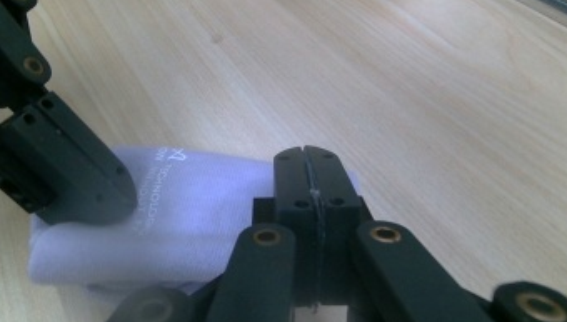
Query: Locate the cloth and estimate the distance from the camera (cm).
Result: (194, 207), 10 centimetres
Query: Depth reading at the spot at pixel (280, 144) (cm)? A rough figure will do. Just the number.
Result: 14
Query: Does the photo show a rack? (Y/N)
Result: N
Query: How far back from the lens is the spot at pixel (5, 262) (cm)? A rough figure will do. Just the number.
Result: 13
